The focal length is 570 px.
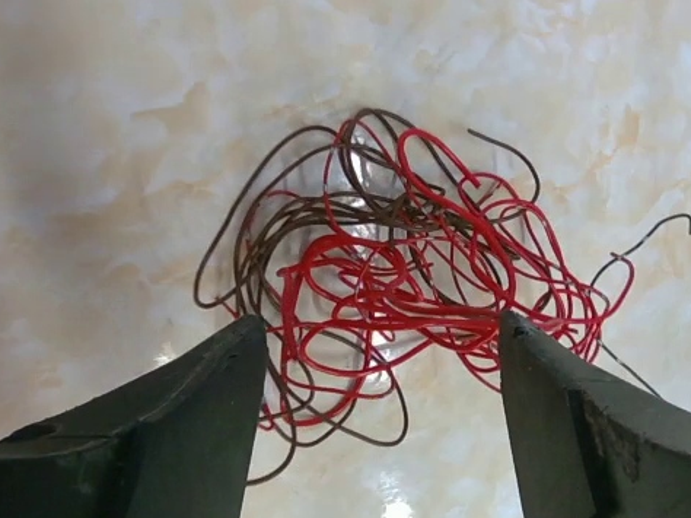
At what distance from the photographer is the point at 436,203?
240mm

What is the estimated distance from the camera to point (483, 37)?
24.2 centimetres

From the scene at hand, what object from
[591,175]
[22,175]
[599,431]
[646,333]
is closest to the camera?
[599,431]

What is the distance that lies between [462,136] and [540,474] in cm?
17.0

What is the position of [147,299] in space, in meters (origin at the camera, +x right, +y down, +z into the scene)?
(-0.073, 0.015, 0.216)

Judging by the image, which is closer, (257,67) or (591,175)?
(257,67)

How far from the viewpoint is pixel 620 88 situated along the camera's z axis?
0.891 feet

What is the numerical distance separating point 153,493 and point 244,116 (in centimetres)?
16.1

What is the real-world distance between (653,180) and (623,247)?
0.039 meters

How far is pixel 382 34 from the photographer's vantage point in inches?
8.94

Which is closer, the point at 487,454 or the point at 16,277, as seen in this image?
the point at 16,277

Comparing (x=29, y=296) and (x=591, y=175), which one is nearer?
(x=29, y=296)

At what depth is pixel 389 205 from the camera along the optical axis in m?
0.240

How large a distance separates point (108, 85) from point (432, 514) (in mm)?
237

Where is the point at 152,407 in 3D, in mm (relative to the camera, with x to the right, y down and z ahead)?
(-29, 23, 88)

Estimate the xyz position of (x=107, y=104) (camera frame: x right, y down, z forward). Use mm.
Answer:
(-82, -53, 199)

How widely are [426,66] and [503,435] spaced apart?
183 millimetres

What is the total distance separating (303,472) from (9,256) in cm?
14.4

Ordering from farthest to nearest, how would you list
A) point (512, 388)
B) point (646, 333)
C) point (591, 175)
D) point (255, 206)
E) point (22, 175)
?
point (646, 333), point (591, 175), point (255, 206), point (22, 175), point (512, 388)

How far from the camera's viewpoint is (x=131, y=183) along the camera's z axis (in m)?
0.207

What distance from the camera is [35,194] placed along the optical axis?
0.648ft

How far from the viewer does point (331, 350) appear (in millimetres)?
245

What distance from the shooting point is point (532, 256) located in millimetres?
264
